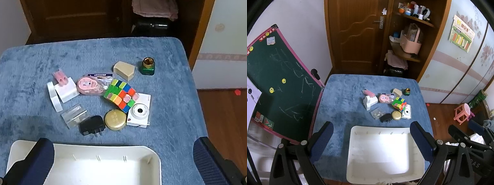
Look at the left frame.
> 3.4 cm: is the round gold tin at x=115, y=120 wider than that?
yes
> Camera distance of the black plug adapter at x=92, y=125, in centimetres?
46.7 cm
